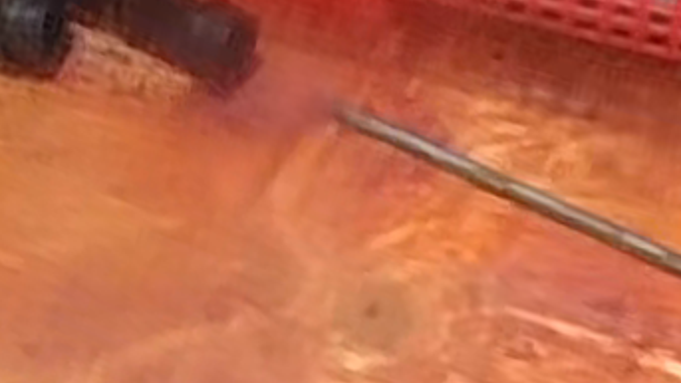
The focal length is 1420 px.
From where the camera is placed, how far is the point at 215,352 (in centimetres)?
37.2

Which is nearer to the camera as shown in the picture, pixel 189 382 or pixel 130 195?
pixel 189 382

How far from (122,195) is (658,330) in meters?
0.152

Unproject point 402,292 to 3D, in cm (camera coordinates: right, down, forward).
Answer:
(1.6, 2.7, 37.8)

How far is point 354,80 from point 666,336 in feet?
0.388

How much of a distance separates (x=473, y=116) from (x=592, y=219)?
0.049 metres

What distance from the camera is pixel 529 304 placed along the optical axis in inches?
14.74

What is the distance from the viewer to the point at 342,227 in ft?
1.285

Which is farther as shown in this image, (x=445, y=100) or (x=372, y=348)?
(x=445, y=100)

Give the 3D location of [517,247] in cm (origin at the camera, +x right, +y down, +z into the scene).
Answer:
(4.8, 1.5, 38.6)

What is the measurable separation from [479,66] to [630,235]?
7.3 cm

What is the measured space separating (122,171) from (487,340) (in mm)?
116

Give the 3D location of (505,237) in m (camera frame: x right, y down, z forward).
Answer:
(0.045, 0.012, 0.387)

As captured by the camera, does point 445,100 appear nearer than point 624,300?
No

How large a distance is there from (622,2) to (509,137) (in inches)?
1.96

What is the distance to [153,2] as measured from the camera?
16.45 inches

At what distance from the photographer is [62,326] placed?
1.237 ft

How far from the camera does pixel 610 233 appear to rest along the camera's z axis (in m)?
0.386

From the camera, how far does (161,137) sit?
414mm

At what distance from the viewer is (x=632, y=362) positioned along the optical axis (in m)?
0.363

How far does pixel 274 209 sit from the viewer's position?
39.8 cm
